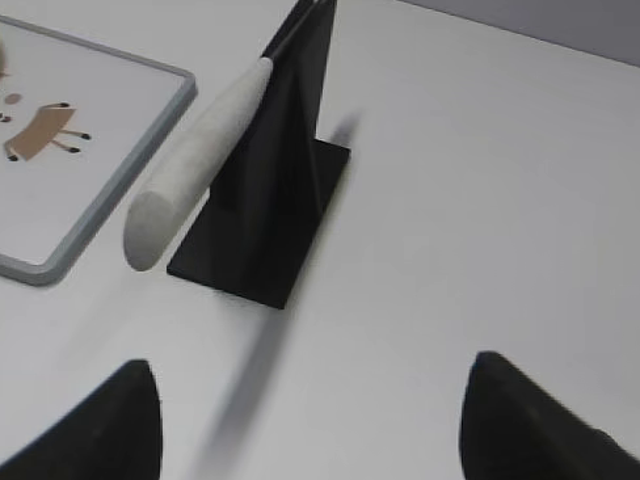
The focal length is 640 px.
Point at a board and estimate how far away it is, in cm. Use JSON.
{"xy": [9, 188], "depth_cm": 42.1}
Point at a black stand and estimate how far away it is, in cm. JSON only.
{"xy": [245, 247], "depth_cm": 37.3}
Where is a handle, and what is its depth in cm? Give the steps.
Position in the image: (160, 207)
Edge pixels: (175, 146), (216, 174)
Size in pixels = sqrt((216 - 175)^2 + (174 - 146)^2) = 50 px
True size ≈ 2.0 cm
Depth = focal length * true size / size in pixels = 640 * 2.0 / 50 = 25.6 cm
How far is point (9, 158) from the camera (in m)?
0.44
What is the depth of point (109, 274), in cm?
39.7
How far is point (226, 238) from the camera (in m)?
0.36
